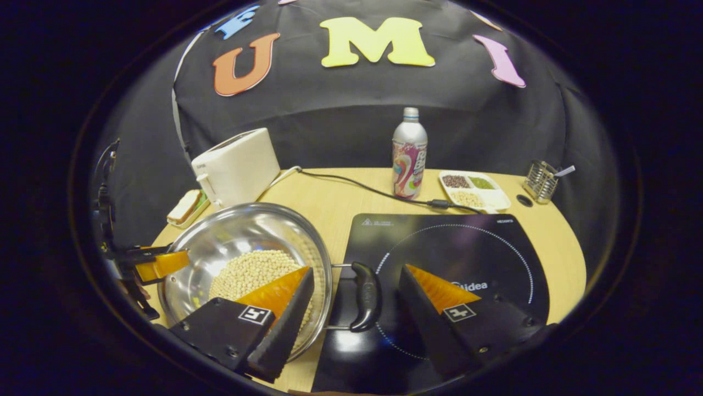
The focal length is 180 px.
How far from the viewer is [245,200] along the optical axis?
344 millimetres

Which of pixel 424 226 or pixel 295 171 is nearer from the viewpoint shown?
pixel 424 226

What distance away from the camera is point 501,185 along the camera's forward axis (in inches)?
14.25

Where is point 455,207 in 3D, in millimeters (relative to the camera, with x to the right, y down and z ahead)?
(207, 12, 315)

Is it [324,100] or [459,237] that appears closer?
[459,237]

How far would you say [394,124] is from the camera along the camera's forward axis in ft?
1.689

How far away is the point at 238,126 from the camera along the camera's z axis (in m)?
0.518

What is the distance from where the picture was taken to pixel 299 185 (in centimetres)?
45.1

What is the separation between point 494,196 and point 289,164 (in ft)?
2.220

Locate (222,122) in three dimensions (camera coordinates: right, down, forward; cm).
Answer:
(-51.9, -35.9, 49.1)

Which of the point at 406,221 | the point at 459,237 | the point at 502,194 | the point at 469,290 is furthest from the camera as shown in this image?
the point at 502,194

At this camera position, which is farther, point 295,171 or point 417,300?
point 295,171

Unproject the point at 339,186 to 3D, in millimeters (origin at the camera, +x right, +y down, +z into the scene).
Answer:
(-31, -43, 429)

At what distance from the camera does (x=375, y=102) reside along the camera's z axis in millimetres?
477

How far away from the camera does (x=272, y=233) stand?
0.245 m

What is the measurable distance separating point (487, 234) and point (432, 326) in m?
0.205

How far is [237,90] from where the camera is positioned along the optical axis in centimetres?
41.9

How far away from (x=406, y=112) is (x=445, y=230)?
0.237m

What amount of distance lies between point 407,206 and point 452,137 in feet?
1.242

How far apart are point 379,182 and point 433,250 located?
268 millimetres

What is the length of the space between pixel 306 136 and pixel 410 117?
40.8cm

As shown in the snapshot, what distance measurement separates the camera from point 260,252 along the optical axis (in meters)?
0.241

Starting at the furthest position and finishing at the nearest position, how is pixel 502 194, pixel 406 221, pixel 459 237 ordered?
pixel 502 194, pixel 406 221, pixel 459 237
